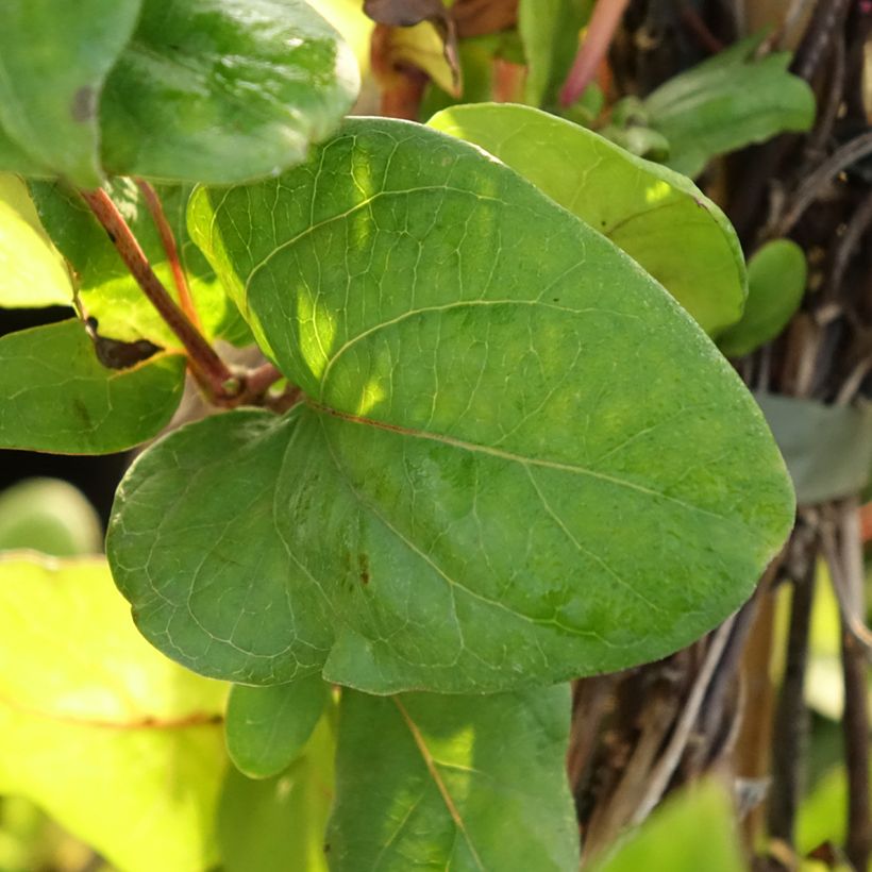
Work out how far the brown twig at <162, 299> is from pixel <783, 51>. 9.7 centimetres.
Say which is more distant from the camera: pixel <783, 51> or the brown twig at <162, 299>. Pixel <783, 51>.
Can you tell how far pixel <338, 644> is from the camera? 15.1 centimetres.
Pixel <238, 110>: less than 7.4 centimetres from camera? No.
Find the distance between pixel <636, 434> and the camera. 13.6 centimetres.
